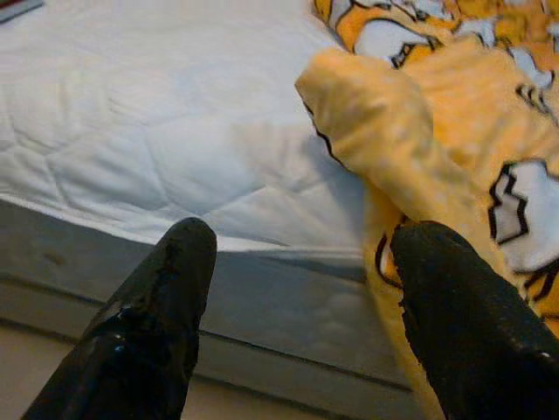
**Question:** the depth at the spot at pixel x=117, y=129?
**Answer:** It's about 40.5 centimetres away.

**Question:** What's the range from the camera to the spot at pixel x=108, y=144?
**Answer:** Its depth is about 39.9 centimetres.

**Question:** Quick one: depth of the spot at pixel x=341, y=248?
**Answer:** Roughly 37.9 centimetres.

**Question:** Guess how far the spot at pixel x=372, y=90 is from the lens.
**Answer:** It's 30.7 centimetres away.

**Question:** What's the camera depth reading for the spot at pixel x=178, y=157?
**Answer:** Looks like 39.5 centimetres.

